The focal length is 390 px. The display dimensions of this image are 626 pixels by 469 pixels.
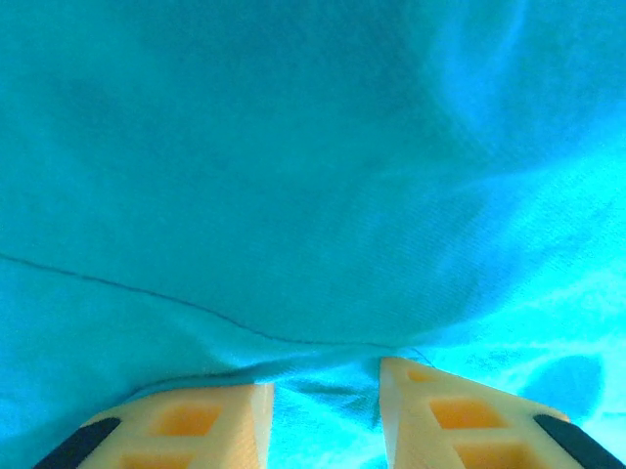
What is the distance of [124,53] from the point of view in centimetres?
4.7

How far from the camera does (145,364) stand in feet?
0.241

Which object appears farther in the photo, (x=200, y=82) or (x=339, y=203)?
(x=339, y=203)

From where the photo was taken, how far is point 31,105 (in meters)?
0.047

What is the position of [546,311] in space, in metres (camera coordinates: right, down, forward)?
(0.058, 0.019, 0.096)

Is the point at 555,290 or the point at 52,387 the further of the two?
the point at 555,290

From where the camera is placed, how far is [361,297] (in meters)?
0.083

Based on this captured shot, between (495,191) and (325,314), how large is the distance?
43 mm

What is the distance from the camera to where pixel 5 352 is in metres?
0.064

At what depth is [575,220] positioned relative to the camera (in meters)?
0.083

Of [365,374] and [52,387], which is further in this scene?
[365,374]

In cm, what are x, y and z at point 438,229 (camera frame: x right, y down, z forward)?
(2.5, -0.1, 7.8)

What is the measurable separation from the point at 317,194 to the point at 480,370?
0.069 meters

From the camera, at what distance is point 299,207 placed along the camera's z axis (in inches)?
2.80

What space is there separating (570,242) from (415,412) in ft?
0.178

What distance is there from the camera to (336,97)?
63mm

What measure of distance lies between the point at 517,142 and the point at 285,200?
4.6cm
